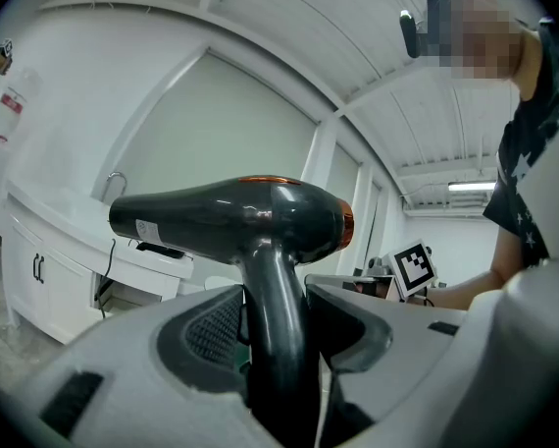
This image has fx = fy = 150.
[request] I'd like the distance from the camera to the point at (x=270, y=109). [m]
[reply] 1.166 metres
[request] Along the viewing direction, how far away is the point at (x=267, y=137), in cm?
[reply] 118.2 centimetres
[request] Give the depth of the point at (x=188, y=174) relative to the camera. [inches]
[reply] 35.1 inches
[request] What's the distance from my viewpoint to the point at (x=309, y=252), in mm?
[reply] 115 millimetres
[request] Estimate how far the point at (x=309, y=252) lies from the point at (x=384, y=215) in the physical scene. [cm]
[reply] 251.3 centimetres
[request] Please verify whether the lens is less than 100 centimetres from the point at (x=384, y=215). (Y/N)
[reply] N
